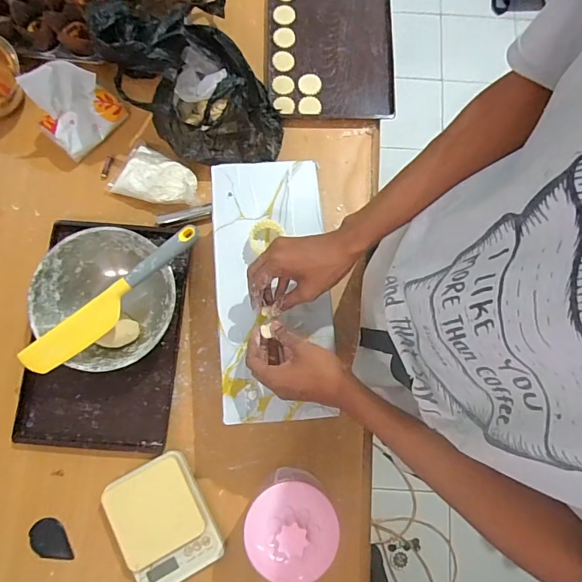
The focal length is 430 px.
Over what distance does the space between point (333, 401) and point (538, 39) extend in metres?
0.386

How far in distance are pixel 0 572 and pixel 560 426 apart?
79.1cm

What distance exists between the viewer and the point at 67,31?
78.6cm

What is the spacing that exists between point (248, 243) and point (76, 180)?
39.0 cm

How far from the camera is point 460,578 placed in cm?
130.8

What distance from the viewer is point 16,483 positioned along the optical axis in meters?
0.680

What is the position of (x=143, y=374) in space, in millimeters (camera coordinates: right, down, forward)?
(-247, 139, 720)

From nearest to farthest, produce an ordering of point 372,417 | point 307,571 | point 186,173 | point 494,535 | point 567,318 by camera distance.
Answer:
point 567,318, point 494,535, point 372,417, point 307,571, point 186,173

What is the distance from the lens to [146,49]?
0.644 metres

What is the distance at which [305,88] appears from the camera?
0.819 metres

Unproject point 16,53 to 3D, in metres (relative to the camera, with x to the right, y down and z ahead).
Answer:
(-0.494, -0.428, 0.779)

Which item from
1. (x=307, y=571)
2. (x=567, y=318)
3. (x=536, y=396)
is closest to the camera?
(x=567, y=318)

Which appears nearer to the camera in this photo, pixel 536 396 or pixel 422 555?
pixel 536 396

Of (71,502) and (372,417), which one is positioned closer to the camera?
(372,417)

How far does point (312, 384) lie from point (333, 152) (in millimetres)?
495

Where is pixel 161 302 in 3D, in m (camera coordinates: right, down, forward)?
(-0.218, 0.019, 0.723)

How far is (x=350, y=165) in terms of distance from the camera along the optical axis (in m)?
0.807

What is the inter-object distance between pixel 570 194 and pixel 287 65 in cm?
72.0

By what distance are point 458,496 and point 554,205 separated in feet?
0.893

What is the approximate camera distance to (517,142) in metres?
0.408

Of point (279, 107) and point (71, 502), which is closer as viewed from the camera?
point (71, 502)

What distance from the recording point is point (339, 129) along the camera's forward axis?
0.814 metres

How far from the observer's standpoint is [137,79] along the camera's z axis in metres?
0.794
